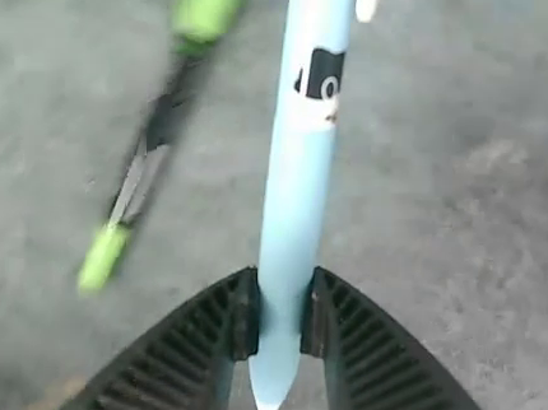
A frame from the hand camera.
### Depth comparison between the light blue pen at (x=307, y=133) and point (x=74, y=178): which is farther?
point (x=74, y=178)

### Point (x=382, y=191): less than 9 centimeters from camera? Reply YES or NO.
NO

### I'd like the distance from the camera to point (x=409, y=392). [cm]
9.4

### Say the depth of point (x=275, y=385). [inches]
5.4

